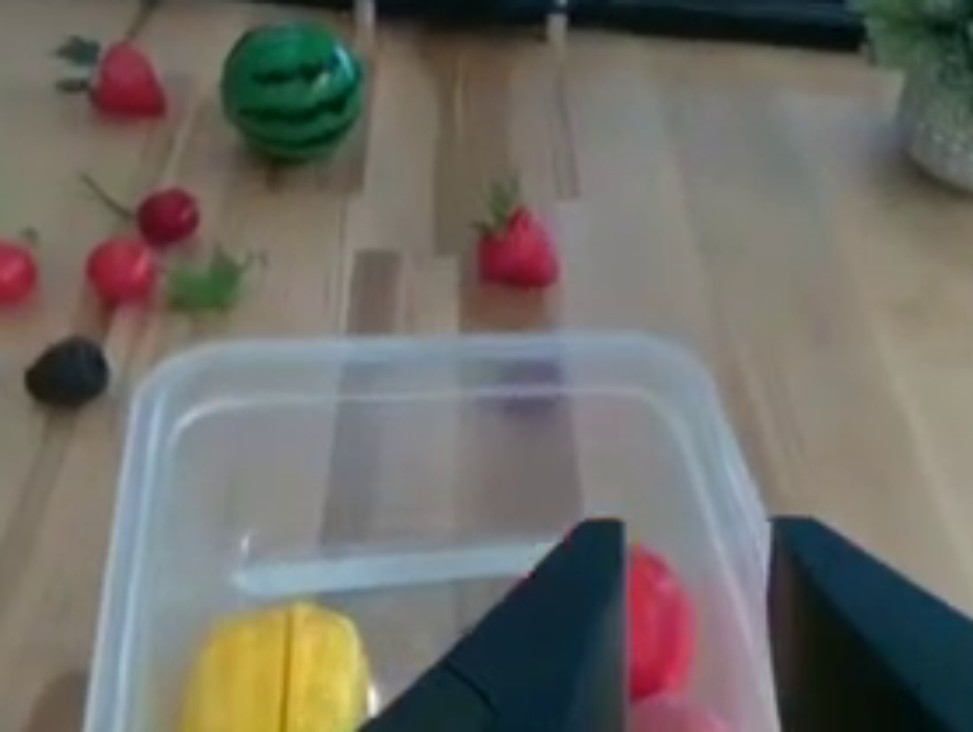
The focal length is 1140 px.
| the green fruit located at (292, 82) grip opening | 5.7 centimeters |
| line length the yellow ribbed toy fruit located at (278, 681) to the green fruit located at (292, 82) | 27.5 centimeters |
